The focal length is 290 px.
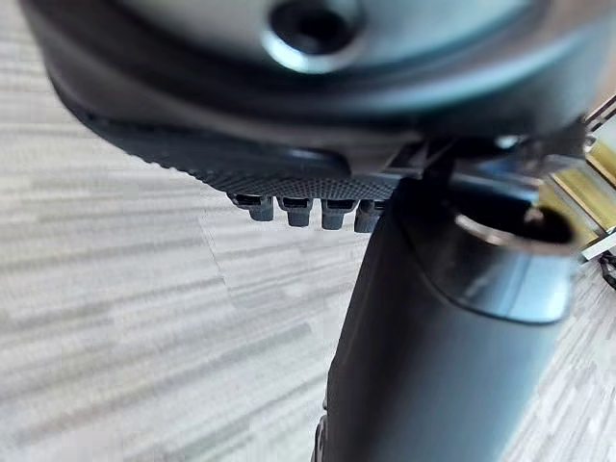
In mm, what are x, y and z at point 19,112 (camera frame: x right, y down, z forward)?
(-716, -324, 663)

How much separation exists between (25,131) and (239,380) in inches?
29.67

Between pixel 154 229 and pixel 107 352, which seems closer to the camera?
pixel 107 352

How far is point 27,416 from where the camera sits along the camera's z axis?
1.405ft

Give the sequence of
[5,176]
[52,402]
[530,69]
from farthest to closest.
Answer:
1. [5,176]
2. [52,402]
3. [530,69]

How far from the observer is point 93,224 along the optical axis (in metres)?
0.62

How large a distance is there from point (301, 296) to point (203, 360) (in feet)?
0.92

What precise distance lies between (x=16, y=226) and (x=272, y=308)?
53.8 centimetres

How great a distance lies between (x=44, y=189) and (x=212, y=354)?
0.51 m

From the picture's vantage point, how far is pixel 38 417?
435 mm

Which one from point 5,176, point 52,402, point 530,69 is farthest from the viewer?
point 5,176

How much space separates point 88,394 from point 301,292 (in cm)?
47.1

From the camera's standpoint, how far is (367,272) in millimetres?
65

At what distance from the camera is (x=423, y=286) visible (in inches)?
1.98

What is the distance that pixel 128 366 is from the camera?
0.52 meters

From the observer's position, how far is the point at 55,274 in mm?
541

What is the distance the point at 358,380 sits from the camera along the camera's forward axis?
2.55 inches

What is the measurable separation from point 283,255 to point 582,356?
1.49 metres

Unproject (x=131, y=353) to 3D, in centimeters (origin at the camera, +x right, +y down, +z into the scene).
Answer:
(-35.1, 19.8, 53.4)

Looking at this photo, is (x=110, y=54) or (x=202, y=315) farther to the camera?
(x=202, y=315)

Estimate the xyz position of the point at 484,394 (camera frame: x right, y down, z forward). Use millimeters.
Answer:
(30, 27, 52)

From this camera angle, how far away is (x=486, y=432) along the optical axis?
5.6 centimetres

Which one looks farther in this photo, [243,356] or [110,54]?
[243,356]
